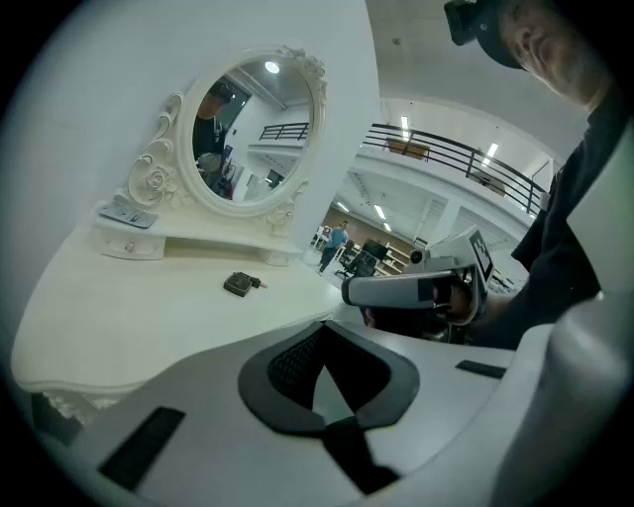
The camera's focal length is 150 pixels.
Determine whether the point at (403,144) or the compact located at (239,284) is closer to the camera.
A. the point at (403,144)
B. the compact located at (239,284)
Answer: B
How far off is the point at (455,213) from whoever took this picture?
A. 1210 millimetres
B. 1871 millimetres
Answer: B
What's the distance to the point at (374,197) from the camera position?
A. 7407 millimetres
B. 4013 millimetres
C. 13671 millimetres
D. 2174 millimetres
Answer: B
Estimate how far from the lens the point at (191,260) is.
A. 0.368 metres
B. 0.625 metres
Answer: A
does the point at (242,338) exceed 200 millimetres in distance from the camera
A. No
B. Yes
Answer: B
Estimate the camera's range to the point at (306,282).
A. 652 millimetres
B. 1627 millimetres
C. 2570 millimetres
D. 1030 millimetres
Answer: A
